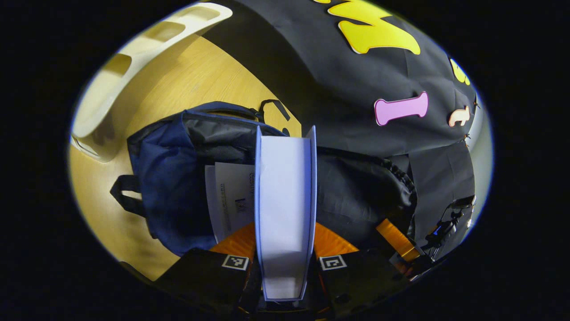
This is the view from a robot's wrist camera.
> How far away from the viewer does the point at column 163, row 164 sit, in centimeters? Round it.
14
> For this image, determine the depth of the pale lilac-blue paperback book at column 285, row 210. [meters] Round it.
0.09
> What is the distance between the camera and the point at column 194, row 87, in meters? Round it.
0.21
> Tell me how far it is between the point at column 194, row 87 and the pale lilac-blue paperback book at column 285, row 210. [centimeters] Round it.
30
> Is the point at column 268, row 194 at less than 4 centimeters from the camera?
no
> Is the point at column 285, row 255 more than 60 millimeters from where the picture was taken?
yes
